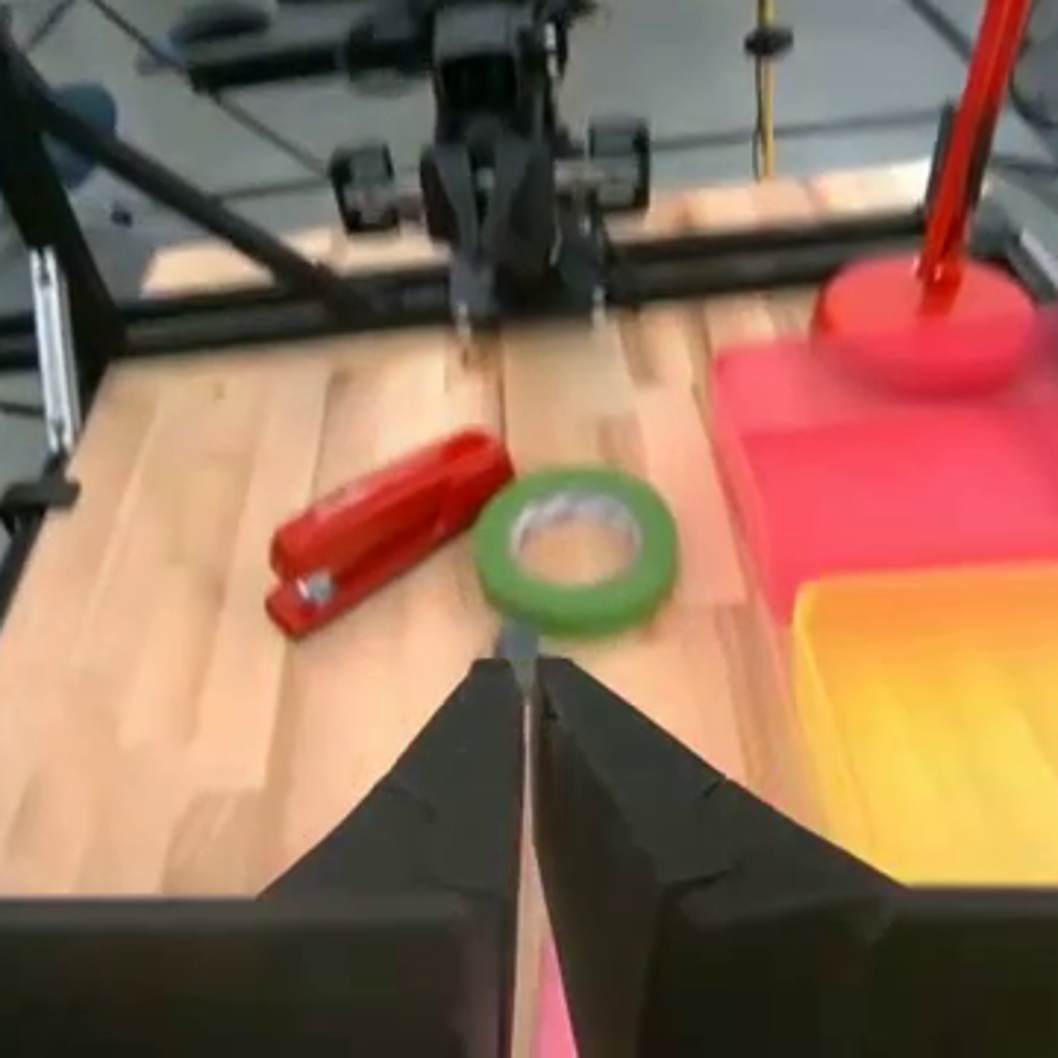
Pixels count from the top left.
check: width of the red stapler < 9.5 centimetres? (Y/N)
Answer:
Y
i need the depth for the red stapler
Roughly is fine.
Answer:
About 57 centimetres
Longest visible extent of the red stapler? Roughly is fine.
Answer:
About 18 centimetres
